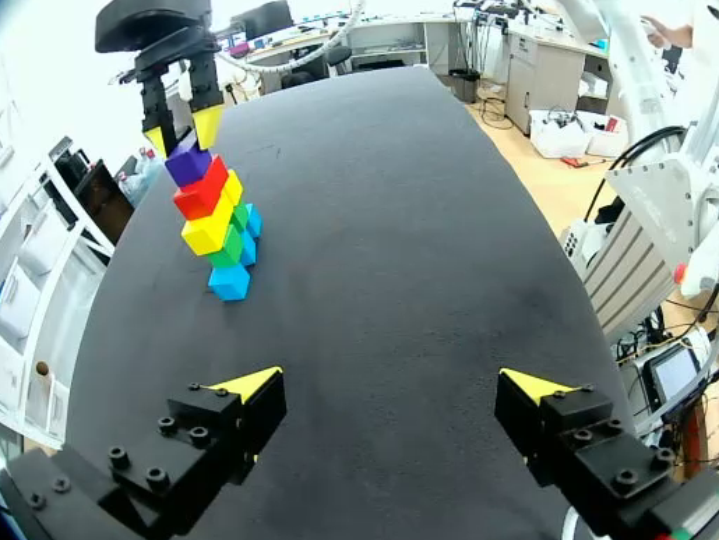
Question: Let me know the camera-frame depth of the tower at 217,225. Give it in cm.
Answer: I'd estimate 25 centimeters.

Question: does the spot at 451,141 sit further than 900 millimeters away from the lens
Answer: Nope

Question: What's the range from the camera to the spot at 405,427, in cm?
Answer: 19 centimeters, roughly.

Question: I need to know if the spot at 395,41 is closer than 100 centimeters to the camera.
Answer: Nope

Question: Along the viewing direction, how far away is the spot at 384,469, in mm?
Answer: It's 177 millimeters away.

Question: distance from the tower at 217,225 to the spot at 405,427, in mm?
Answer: About 234 millimeters, straight-line.

